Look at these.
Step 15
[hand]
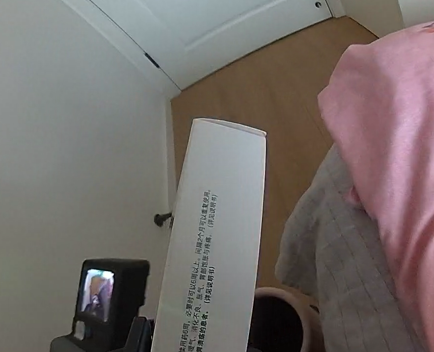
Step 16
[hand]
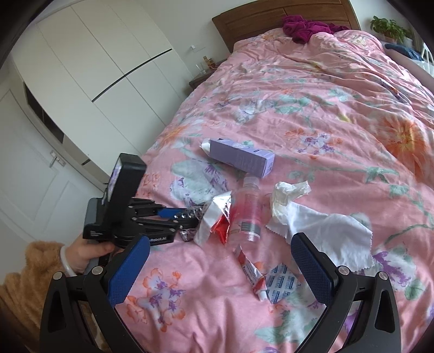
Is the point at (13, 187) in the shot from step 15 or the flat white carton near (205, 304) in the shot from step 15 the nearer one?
flat white carton near (205, 304) in the shot from step 15

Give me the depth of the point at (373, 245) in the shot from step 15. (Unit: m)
0.174

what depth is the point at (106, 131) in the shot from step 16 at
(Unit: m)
1.107

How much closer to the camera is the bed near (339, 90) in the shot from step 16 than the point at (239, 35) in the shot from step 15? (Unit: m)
1.068

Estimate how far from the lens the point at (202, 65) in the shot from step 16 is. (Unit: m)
1.700

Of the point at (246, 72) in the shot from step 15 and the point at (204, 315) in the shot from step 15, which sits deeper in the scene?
point at (246, 72) in the shot from step 15

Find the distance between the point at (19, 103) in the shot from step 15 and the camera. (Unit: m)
0.677

